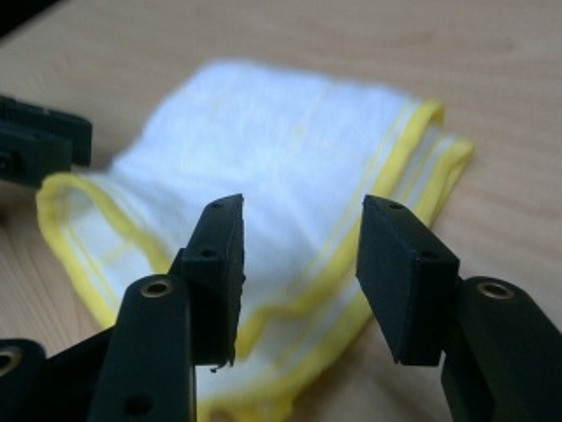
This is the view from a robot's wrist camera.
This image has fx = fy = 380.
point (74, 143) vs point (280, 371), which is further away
point (74, 143)
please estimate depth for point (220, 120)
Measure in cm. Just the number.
18.0
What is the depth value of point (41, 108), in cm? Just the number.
18.0
